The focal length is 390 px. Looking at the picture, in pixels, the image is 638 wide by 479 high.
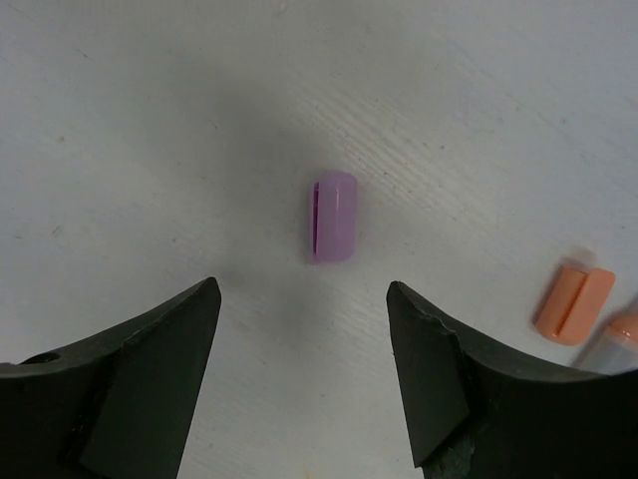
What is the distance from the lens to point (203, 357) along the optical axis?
12.9 cm

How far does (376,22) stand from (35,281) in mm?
208

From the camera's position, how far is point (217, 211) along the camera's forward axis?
0.192 m

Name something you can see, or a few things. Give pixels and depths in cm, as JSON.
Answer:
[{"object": "short purple block", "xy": [334, 216], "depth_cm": 17.6}, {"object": "pale orange pen", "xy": [618, 342], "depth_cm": 20.9}, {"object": "orange block", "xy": [573, 303], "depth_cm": 19.7}]

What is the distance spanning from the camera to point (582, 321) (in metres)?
0.198

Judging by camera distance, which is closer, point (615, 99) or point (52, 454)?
point (52, 454)

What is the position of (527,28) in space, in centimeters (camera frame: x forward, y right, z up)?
(17.8, 9.6, 10.0)

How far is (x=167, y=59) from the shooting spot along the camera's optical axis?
174 mm

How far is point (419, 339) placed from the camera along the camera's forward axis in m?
0.105

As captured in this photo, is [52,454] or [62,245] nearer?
[52,454]

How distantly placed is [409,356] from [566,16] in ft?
0.573

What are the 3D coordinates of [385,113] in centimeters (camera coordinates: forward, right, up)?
(18.4, 3.1, 6.2)

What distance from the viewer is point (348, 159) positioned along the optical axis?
0.619ft

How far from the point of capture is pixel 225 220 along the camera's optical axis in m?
0.193

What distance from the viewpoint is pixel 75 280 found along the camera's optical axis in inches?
7.75

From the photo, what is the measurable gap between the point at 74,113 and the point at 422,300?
0.569ft

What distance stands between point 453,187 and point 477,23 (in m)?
0.075
